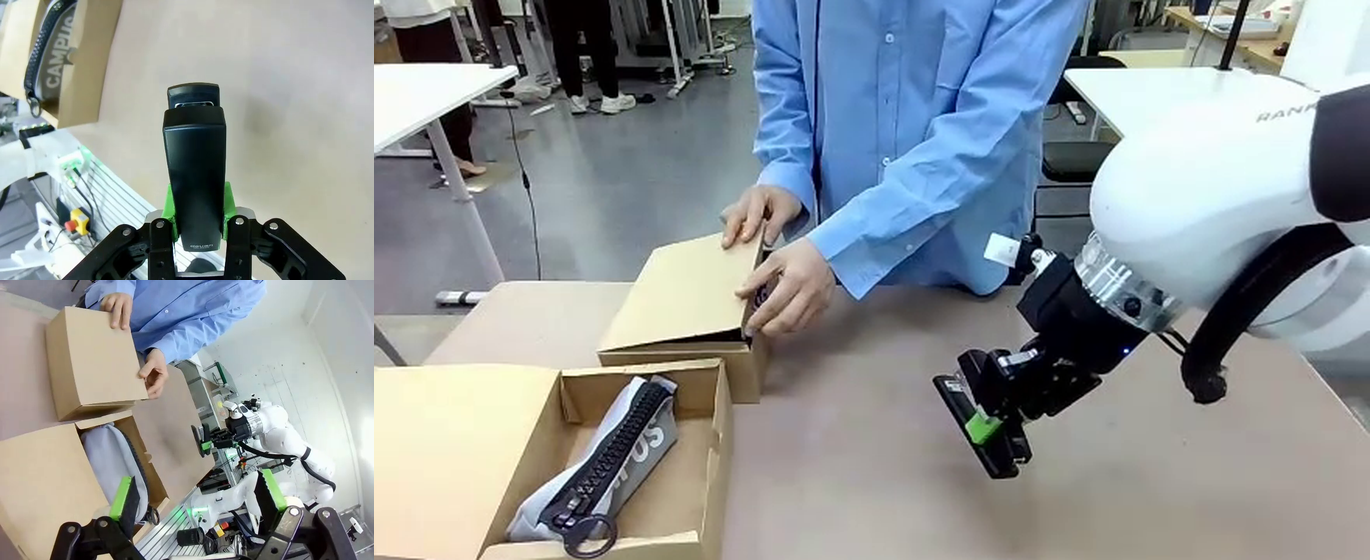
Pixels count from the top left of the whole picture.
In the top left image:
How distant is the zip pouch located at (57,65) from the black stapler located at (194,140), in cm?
Roughly 38.0 cm in a straight line.
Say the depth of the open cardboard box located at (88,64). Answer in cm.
It's roughly 29.8 cm from the lens.
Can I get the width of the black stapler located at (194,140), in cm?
2.8 cm, roughly.
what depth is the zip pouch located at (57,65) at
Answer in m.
Depth: 0.337 m.
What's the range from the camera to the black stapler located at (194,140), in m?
Around 0.096 m.
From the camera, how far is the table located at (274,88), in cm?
The table located at (274,88) sits about 22.0 cm away.
